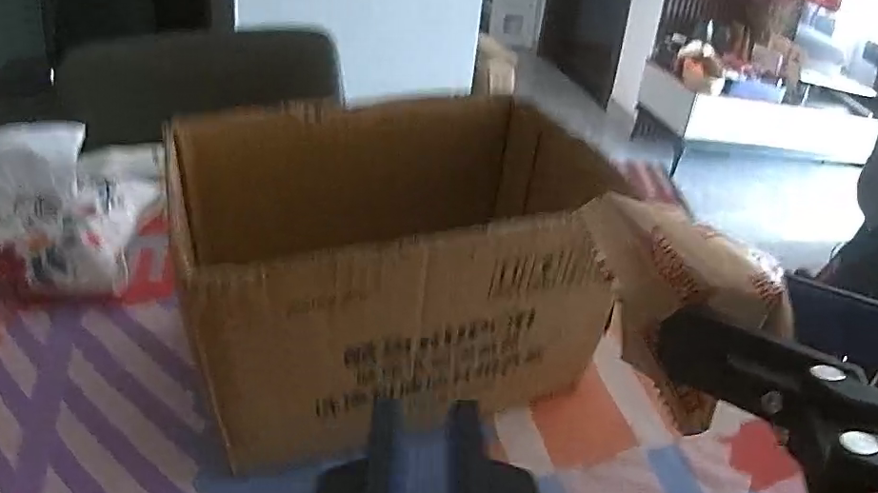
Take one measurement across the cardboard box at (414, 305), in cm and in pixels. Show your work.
True size ≈ 19.6 cm
Endpoints: (378, 105), (436, 423)
Size in the image = sqrt((436 - 378)^2 + (423 - 105)^2) = 323 px
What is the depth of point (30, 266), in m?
0.37
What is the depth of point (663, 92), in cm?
225.0
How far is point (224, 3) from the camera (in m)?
1.19
